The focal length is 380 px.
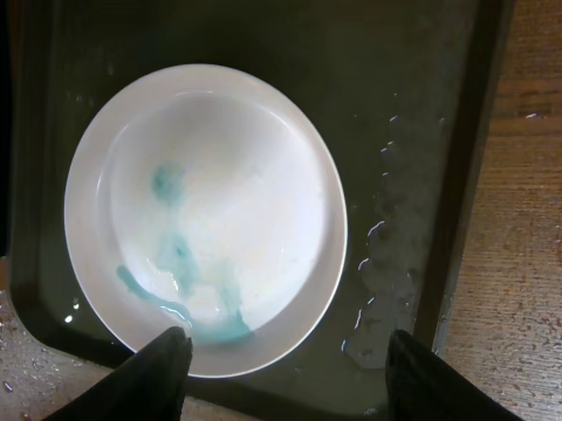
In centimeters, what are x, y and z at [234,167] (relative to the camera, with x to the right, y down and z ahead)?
(-2.9, -2.7, 23.8)

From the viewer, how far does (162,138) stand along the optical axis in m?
0.25

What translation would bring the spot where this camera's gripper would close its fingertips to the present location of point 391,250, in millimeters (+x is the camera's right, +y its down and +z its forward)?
(62, -12, 119)

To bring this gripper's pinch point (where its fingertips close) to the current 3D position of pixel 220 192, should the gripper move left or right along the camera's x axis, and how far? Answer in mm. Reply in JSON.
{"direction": "left", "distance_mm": 39}

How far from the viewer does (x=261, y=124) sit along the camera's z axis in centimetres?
22.8

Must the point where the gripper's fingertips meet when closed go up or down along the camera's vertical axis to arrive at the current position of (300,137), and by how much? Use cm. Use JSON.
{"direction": "up", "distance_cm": 7.7}

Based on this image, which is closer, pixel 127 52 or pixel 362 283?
pixel 362 283

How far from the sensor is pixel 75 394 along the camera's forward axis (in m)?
0.29

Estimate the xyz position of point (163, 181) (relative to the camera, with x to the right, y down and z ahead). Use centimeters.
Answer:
(-7.8, -1.9, 25.3)

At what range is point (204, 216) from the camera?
246 mm

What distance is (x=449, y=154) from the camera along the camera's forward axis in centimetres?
20.3

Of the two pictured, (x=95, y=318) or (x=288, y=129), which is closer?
(x=288, y=129)

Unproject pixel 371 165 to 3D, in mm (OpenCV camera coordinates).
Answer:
(51, -26, 214)

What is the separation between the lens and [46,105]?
0.914ft

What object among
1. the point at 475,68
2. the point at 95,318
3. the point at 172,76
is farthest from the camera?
the point at 95,318

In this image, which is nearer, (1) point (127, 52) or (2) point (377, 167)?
(2) point (377, 167)

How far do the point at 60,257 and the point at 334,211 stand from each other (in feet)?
0.69

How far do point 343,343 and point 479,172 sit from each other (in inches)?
4.84

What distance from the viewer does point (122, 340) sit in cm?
24.9

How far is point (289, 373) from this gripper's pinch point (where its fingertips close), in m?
0.16

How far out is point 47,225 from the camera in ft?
0.93

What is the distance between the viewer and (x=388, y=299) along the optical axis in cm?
21.6

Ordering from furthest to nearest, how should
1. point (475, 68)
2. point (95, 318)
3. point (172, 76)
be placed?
point (95, 318)
point (172, 76)
point (475, 68)

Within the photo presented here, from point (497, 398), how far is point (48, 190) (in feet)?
1.06

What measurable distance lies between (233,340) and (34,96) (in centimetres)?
22.8

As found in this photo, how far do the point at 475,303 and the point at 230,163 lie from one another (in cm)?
16.3

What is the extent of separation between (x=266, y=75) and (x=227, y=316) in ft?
0.50
